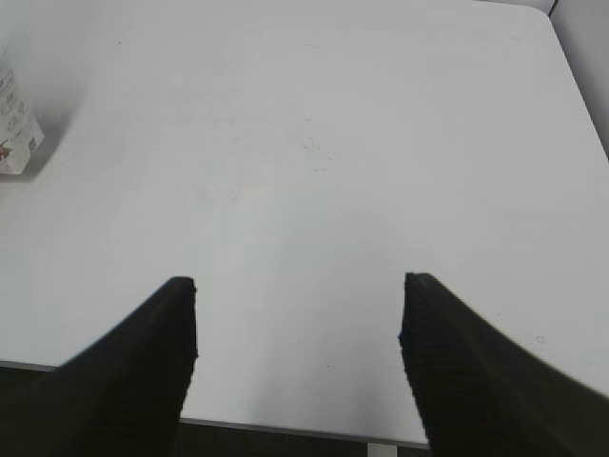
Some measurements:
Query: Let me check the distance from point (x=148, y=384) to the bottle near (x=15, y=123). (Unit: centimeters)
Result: Approx. 38.0 cm.
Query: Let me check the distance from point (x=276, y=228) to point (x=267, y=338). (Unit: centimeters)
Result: Approx. 9.8 cm.
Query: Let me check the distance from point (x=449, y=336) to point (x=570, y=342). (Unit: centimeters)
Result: Approx. 33.1 cm.
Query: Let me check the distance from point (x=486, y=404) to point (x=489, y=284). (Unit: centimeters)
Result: Approx. 33.6 cm.
